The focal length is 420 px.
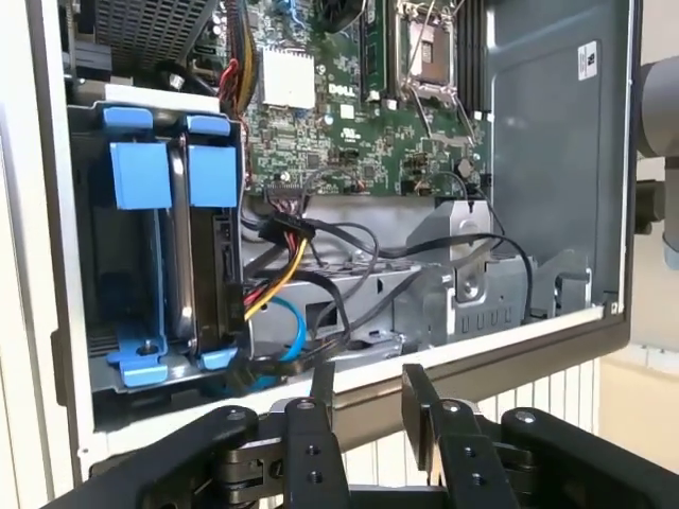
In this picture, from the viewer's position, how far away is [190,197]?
7.07 inches

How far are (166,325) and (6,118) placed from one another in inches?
7.47

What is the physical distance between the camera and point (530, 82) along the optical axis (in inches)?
16.76

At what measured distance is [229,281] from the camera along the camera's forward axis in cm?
19.1

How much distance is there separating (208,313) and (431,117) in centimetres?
32.6

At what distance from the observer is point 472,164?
455 millimetres

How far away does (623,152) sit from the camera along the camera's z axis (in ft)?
1.156

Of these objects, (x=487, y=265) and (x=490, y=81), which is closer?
(x=487, y=265)

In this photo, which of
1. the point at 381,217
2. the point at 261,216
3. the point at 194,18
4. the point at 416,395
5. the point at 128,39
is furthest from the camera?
the point at 381,217

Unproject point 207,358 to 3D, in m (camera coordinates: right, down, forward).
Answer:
(-0.059, 0.044, 0.184)

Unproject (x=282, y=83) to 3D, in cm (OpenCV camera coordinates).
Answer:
(-4.6, -14.0, 33.1)

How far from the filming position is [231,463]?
0.100 metres

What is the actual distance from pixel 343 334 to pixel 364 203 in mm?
164

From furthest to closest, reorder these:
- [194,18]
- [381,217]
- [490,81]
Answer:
1. [490,81]
2. [381,217]
3. [194,18]

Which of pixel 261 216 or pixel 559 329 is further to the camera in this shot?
pixel 261 216

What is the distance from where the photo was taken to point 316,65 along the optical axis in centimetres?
35.4

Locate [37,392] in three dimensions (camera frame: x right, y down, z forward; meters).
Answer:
(-0.213, 0.094, 0.292)

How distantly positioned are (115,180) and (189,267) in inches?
1.85

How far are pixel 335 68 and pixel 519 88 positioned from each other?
20.5 cm

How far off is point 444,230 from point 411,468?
0.929 ft

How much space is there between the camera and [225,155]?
185 millimetres

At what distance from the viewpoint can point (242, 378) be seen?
182 mm

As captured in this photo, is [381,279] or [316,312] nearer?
[316,312]
